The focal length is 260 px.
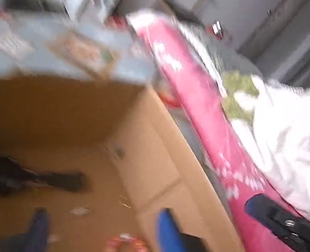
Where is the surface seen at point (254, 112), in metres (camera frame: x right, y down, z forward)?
(0.248, -0.037, 0.601)

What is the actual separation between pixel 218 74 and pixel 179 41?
0.15 meters

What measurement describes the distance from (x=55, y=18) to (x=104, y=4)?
50.44 inches

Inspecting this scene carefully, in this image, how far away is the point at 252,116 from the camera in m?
0.60

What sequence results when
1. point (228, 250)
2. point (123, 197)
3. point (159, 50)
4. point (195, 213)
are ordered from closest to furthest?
point (228, 250) → point (195, 213) → point (123, 197) → point (159, 50)

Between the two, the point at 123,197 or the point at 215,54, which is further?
the point at 215,54

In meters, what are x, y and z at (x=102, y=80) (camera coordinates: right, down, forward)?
(-0.051, -0.046, 0.250)

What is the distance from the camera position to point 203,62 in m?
0.74

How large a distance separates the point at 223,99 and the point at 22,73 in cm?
51.2

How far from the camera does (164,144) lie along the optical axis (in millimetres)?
269

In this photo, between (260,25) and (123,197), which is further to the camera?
(260,25)

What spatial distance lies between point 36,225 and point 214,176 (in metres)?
0.41

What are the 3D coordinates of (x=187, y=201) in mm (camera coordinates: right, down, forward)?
(34, 73, 244)

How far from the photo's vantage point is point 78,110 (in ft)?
0.85

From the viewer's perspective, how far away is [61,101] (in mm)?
238

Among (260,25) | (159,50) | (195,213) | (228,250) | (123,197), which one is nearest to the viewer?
(228,250)

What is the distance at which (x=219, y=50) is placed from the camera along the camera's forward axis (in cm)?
79.4

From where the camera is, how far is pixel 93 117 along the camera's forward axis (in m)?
0.28

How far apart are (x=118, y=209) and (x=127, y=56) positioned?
1.202 ft

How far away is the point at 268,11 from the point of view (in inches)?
85.52

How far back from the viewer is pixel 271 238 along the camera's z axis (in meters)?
0.41

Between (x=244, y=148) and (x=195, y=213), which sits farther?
(x=244, y=148)

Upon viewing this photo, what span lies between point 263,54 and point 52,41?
305.9 cm
